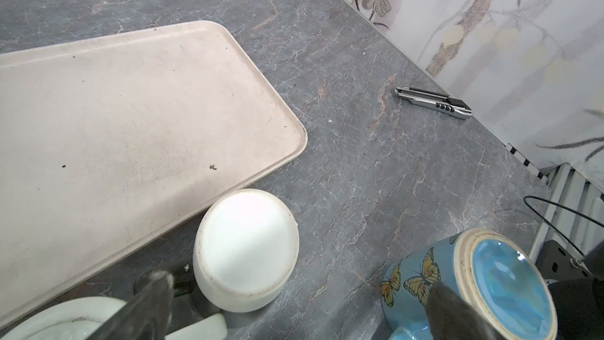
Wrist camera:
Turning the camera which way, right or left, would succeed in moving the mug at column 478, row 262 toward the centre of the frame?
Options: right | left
right

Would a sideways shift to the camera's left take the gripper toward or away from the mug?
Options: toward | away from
away from

